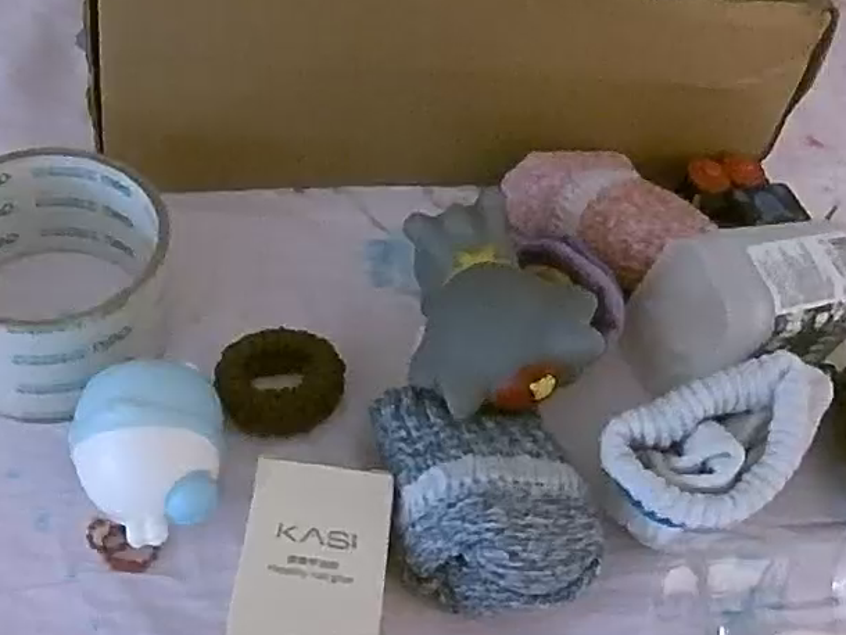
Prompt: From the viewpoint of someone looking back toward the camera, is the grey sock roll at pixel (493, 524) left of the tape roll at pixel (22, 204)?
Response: Yes

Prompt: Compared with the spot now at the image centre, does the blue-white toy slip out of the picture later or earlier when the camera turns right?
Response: Earlier

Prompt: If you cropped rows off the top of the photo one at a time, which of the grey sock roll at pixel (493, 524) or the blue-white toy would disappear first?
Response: The blue-white toy

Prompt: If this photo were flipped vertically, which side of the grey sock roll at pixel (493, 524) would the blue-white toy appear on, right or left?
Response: Left

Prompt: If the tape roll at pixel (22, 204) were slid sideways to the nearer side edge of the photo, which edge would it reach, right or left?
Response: Left

